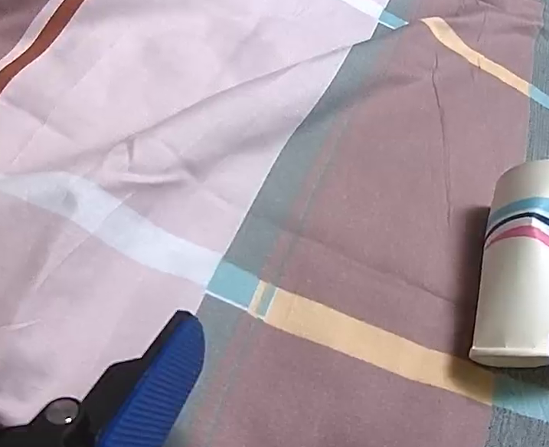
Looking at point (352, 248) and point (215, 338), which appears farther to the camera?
point (352, 248)

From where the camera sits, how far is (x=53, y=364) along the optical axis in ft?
0.472

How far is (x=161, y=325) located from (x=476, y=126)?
19.9 centimetres

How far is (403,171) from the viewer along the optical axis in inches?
8.61

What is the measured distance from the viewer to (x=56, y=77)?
0.201 metres

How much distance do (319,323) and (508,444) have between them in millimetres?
96

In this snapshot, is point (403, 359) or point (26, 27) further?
point (26, 27)

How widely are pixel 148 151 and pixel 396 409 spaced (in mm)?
135

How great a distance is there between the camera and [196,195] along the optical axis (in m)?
0.187

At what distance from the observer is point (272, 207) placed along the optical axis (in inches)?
7.67

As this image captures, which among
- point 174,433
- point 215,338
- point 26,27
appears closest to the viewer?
point 174,433

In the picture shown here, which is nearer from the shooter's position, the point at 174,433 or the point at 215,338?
the point at 174,433

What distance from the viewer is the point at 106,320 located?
0.156 meters

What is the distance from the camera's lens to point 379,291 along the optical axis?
0.614 feet

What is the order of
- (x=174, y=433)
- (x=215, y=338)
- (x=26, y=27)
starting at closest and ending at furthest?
(x=174, y=433)
(x=215, y=338)
(x=26, y=27)

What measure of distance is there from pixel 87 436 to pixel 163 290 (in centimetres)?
9.1

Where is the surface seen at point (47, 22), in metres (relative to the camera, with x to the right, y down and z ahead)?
(-0.124, -0.099, 0.210)

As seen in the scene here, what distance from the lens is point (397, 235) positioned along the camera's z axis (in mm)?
201

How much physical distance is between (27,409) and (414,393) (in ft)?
0.471

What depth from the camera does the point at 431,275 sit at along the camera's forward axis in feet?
0.642

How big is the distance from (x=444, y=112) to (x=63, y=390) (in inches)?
9.03

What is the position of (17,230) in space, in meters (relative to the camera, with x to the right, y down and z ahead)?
(-0.094, 0.004, 0.152)

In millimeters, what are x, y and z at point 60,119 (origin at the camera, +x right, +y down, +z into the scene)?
(-98, -44, 192)
